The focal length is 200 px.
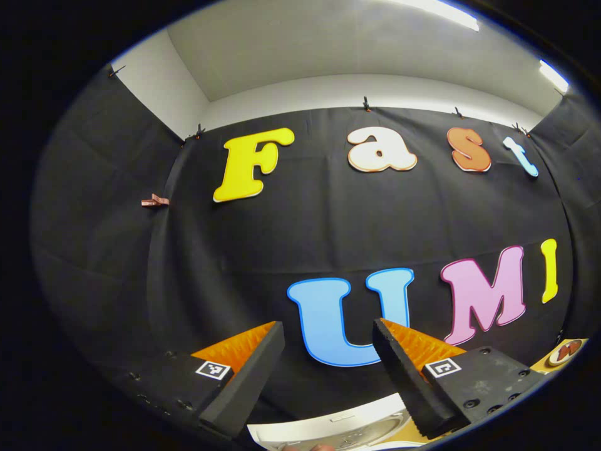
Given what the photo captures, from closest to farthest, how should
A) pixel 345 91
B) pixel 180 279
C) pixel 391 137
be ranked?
1. pixel 180 279
2. pixel 391 137
3. pixel 345 91

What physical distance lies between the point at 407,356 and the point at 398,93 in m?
1.211

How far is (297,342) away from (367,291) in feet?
0.766

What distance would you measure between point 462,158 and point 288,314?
2.717 feet

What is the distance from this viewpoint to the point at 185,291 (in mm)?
511

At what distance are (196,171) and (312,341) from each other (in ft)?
2.524

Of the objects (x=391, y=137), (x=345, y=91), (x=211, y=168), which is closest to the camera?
(x=391, y=137)

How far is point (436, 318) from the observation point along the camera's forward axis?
1.220 ft

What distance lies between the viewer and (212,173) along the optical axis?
67.9cm

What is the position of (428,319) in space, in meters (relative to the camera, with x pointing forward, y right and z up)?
(0.376, 0.316, -0.273)

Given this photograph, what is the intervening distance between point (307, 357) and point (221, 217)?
0.520m

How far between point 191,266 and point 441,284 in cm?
70.9

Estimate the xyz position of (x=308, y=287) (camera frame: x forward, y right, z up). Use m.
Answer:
(0.473, 0.018, -0.175)

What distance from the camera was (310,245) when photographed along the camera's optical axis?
517mm

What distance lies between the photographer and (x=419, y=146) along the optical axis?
22.57 inches

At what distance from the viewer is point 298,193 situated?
0.583m

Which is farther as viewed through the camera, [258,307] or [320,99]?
[320,99]

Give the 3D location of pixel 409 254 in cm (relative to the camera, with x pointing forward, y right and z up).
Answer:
(45.5, 27.7, -8.3)

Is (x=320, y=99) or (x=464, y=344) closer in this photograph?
(x=464, y=344)

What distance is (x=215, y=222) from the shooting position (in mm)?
595

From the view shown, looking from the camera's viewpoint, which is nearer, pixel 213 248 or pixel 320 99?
pixel 213 248

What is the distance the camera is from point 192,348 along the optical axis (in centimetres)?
43.9

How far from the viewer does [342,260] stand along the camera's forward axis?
48.6 centimetres
